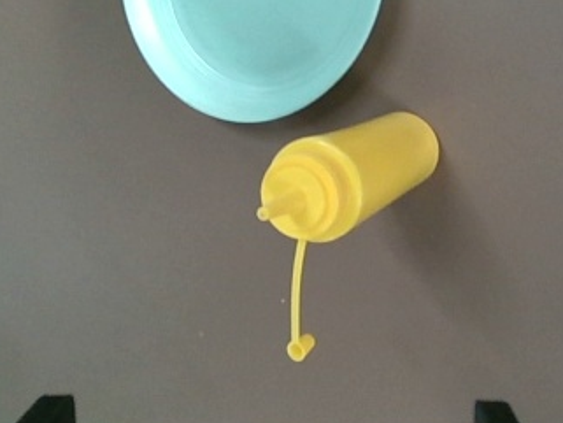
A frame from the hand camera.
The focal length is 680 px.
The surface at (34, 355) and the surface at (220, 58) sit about 345 millimeters from each other.
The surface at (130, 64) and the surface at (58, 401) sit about 405 millimeters from each other.
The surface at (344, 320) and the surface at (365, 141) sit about 184 millimeters from each other.
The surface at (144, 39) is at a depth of 478 millimeters.
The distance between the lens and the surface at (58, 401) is 149 millimeters.
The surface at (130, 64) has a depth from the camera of 519 millimeters.
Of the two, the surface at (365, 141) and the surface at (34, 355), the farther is the surface at (34, 355).
